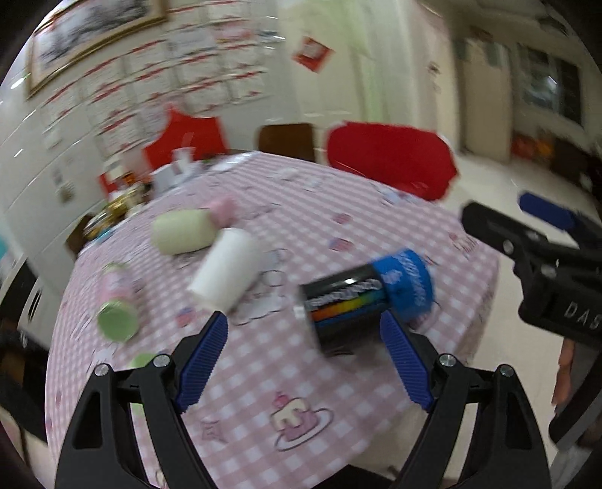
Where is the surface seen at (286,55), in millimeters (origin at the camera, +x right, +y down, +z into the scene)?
(-108, -1336, 1160)

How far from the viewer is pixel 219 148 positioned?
3.487 ft

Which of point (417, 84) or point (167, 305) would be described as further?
point (417, 84)

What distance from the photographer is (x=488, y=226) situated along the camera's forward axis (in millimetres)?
82

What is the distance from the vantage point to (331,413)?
0.514ft

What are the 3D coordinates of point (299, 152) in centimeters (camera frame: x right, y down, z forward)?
(-1.4, -39.5, 87.1)

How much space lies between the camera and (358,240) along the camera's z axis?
1.056 feet

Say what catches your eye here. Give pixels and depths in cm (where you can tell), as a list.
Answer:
- green lid (117, 307): 22.4 cm
- pale green cup (183, 231): 34.3 cm
- pink checked tablecloth (339, 384): 17.7 cm
- white cup (226, 273): 24.4 cm
- blue band (408, 285)

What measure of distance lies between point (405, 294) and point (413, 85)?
6.956 ft

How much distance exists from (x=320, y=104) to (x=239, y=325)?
243.9 centimetres

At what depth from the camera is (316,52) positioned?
1661 millimetres

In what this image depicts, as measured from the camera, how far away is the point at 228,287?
243mm

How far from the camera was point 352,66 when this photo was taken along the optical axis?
1.632 m

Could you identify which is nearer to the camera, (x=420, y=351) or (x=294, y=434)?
(x=420, y=351)

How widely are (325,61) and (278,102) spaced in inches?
40.42

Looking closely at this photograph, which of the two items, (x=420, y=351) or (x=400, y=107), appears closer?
(x=420, y=351)

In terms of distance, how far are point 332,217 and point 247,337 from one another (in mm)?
237

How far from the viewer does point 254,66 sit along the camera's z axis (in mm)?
1097
